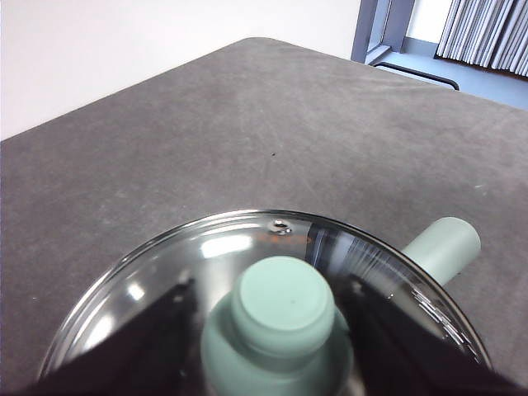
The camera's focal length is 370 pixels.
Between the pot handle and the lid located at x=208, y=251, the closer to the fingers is the lid.
